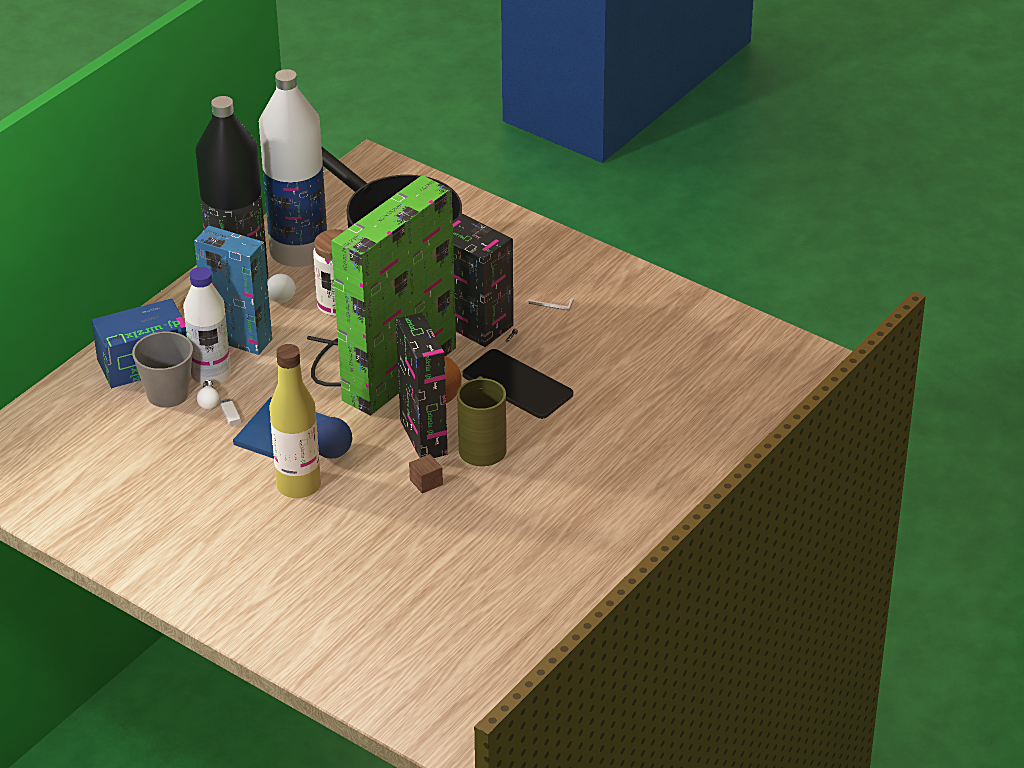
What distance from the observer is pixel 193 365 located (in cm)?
371.7

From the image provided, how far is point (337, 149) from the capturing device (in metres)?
5.717

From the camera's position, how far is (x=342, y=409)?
368.7 cm

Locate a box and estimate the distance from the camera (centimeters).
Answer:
[238, 285], 370.8 centimeters

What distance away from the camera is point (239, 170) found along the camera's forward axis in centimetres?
374.5

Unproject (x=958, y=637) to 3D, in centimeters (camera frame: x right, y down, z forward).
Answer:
(77.4, 43.9, 458.8)

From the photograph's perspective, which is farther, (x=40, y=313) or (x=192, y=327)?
(x=40, y=313)

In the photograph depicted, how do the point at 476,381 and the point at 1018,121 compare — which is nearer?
the point at 476,381

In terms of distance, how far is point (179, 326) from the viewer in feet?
12.173

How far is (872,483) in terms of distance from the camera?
3.766 meters

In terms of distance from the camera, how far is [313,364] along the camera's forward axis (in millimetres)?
3753

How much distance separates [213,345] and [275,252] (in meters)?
0.294

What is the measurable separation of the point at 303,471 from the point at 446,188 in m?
0.435

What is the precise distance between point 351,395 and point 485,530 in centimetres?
31.5

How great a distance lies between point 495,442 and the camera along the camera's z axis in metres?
3.573

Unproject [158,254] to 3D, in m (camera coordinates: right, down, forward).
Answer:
(-0.556, -0.204, 4.165)

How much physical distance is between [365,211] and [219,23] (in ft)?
1.280

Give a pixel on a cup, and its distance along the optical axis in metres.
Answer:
(164, 367), 3.722 metres

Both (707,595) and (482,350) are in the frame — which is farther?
(482,350)
